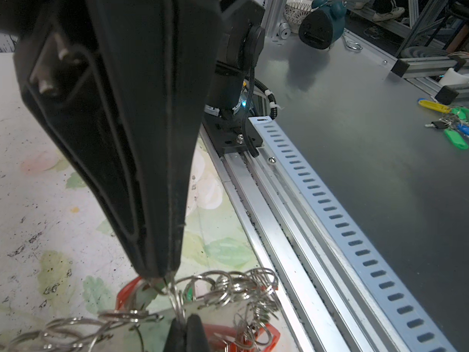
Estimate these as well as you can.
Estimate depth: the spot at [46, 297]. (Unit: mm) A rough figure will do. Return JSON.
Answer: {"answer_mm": 183}
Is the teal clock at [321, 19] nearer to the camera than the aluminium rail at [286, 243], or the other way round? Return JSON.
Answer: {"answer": "aluminium rail"}
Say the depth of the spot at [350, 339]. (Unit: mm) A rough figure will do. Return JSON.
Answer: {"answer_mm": 237}
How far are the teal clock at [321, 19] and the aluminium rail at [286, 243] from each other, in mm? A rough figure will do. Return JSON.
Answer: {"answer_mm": 559}
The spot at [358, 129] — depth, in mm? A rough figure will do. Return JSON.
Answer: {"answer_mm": 469}
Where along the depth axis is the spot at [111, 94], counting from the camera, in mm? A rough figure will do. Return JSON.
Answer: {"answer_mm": 61}
